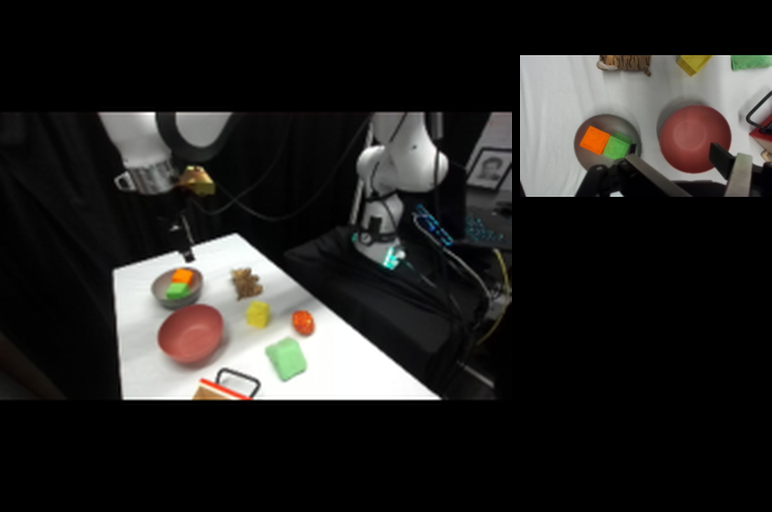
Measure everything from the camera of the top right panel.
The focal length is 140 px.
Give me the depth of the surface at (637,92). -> 38.1cm.
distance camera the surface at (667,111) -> 38.6cm.
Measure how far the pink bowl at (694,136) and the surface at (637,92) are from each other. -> 20.6cm.
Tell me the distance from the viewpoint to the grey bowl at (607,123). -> 38.9cm.
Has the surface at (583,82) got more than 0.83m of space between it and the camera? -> No.
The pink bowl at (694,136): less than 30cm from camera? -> No.
